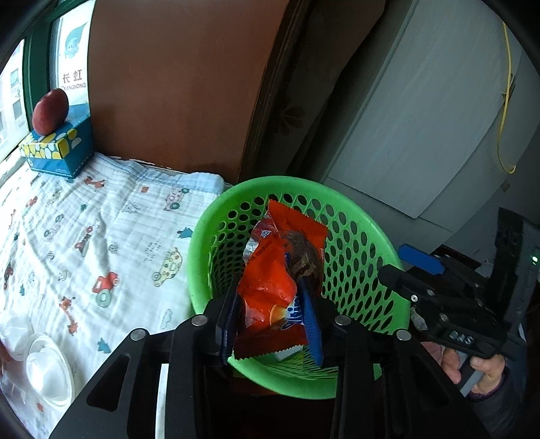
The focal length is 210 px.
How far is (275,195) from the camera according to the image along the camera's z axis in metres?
0.288

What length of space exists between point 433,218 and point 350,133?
0.471m

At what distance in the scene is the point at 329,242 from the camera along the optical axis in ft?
1.117

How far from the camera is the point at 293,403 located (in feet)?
1.206

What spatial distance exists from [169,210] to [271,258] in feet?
0.629

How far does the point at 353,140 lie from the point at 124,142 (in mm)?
493

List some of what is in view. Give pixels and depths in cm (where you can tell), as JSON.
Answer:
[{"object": "apple", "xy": [50, 111]}, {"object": "white cabinet", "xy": [422, 118], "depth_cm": 34.5}, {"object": "blue tissue box", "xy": [61, 148]}, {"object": "green perforated basket", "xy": [199, 236], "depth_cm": 18.7}, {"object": "car-print blanket", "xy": [101, 236], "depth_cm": 20.6}, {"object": "orange snack wrapper", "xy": [266, 280], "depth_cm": 11.3}]

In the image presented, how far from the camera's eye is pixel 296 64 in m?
0.393

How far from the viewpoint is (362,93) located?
0.370 meters

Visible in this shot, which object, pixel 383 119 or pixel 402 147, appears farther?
pixel 402 147

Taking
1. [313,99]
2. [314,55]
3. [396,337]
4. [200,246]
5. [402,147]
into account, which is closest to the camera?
[396,337]

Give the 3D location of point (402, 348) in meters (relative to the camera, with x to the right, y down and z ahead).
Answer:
(0.049, 0.044, 0.055)

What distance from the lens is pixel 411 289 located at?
0.418ft

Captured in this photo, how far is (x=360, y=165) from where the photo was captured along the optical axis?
0.494m

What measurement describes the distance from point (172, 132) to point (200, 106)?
0.064 m

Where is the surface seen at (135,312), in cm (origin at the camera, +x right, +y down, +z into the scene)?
(-13.9, 8.5, 16.9)

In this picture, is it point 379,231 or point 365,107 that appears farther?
point 365,107

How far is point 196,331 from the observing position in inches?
2.67
